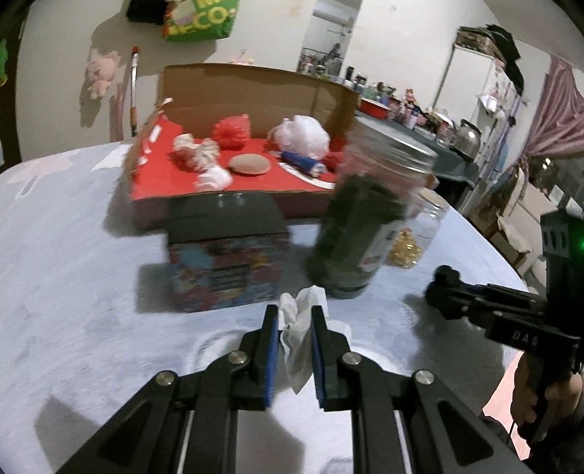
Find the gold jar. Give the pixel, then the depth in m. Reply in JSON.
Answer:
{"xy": [418, 231], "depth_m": 0.208}

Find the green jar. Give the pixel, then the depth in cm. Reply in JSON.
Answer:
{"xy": [356, 231], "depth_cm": 14.9}

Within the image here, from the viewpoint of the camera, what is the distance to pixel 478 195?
79.06 inches

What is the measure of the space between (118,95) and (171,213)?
51.53 inches

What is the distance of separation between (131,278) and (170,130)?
0.271 metres

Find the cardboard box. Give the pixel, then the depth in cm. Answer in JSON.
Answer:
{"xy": [254, 86], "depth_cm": 35.7}

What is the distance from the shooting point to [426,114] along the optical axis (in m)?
1.429

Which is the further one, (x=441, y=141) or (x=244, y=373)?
(x=441, y=141)

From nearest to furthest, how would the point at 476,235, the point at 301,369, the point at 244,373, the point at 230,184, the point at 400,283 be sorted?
the point at 244,373
the point at 301,369
the point at 400,283
the point at 230,184
the point at 476,235

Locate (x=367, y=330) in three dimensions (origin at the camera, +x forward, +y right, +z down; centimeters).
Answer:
(16.3, 5.6, 6.9)

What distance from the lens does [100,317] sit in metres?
0.116

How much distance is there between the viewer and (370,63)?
1257 millimetres

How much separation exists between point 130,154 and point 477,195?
112.47 inches

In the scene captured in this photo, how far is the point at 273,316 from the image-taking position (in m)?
0.107

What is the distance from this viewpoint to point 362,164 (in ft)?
0.428

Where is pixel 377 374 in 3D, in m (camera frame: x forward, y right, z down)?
(0.066, 0.029, 0.045)

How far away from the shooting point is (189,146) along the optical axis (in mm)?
249

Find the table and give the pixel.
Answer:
[58, 294]

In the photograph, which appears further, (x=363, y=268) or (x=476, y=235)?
(x=476, y=235)

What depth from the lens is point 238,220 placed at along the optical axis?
12.7 centimetres

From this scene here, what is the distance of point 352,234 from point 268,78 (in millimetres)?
353
